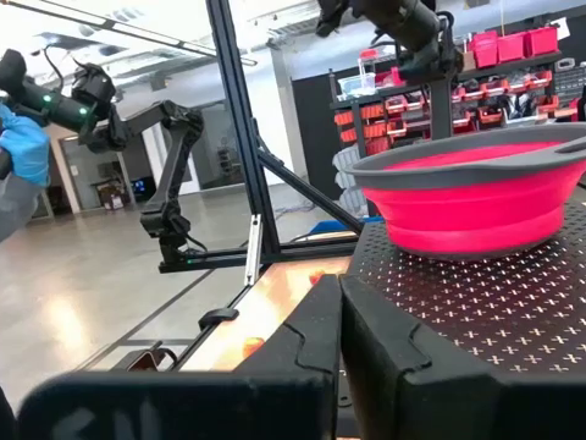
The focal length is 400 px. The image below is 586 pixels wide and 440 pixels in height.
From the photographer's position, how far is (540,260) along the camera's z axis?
0.955 ft

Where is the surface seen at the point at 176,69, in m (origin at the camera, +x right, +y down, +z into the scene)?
(-1.741, -2.263, 5.715)

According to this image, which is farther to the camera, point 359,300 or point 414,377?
point 359,300

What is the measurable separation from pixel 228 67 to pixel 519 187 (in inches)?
29.83

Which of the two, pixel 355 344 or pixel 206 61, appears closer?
pixel 355 344

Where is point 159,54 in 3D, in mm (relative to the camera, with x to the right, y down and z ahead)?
(-1984, -2465, 5673)

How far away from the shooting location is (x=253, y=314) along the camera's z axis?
77.0 cm

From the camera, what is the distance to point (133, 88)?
5823 mm

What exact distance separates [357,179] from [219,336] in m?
0.479

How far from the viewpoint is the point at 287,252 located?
1096mm

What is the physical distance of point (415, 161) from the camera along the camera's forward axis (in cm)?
47.6

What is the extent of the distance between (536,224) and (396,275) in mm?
119

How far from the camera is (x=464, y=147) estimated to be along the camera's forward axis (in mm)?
462

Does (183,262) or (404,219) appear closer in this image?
(404,219)

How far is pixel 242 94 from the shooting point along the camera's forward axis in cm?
90.0

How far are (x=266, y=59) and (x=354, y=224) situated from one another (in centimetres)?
511.9

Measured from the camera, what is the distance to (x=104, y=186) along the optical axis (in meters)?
5.956

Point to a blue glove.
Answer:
[21,141]
